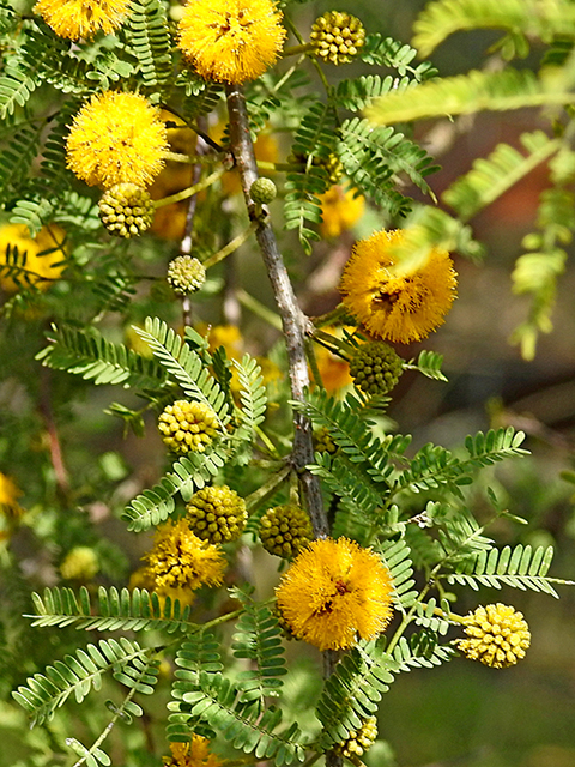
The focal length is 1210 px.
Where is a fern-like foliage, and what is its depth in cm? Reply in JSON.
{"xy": [109, 610], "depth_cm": 12.7}
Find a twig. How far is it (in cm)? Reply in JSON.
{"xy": [284, 305], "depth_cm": 13.4}
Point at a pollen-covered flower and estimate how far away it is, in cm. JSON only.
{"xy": [397, 291], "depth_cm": 12.7}
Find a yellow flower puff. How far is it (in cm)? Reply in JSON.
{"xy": [336, 595], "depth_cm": 11.8}
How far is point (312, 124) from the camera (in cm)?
14.1
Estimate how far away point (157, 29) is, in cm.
13.2
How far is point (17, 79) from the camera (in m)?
0.135
